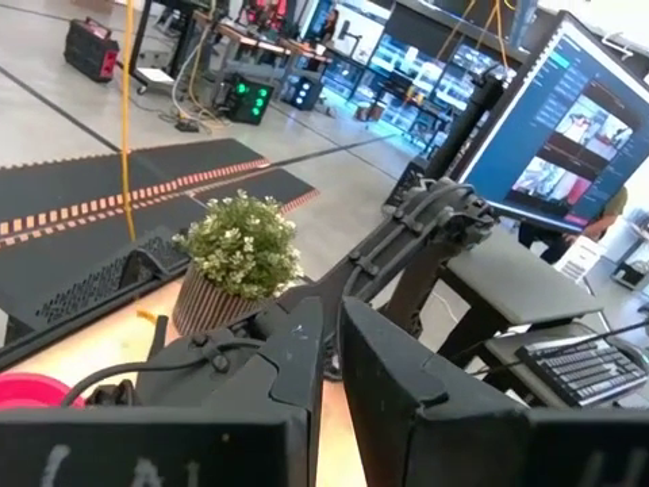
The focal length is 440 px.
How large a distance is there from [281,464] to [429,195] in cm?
43.2

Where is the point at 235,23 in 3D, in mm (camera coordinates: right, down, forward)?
(-1011, -2496, 4911)

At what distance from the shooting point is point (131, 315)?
64.6cm

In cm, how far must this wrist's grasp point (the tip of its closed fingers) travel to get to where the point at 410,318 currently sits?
56.9

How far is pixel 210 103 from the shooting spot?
480.6cm

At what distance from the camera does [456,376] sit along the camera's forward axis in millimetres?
69

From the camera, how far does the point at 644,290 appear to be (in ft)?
16.098

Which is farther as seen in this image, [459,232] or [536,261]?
[536,261]

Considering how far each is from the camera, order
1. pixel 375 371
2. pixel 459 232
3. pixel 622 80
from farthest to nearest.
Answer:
pixel 622 80
pixel 459 232
pixel 375 371

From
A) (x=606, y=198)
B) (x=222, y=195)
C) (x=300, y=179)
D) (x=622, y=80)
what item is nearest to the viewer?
(x=622, y=80)

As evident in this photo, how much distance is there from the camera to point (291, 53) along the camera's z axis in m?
5.446

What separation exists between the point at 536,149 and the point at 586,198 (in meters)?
0.395

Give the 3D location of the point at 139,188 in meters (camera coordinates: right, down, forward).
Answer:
(-1.203, -0.356, 2.766)

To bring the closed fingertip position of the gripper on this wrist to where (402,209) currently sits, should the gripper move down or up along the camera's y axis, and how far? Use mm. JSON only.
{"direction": "up", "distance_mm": 55}

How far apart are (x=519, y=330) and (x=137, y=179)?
100.50 inches

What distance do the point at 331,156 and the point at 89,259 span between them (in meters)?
3.730

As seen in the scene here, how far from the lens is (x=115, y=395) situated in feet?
1.135

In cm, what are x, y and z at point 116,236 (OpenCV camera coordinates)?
(-108.6, -3.9, 221.0)

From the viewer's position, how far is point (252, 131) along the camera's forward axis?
490.1 centimetres

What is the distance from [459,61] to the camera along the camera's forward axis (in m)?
5.537

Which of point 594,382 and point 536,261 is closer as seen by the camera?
point 594,382

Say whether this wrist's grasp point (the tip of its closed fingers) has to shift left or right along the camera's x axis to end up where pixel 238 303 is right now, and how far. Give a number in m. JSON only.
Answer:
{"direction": "left", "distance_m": 0.125}

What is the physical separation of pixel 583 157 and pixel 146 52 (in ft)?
15.554

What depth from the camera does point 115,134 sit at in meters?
3.262

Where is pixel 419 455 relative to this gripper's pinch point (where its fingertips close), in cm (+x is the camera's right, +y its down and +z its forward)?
(1.1, 0.8, -5.0)

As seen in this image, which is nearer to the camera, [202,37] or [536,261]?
[536,261]

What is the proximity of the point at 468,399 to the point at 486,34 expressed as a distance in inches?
239.65
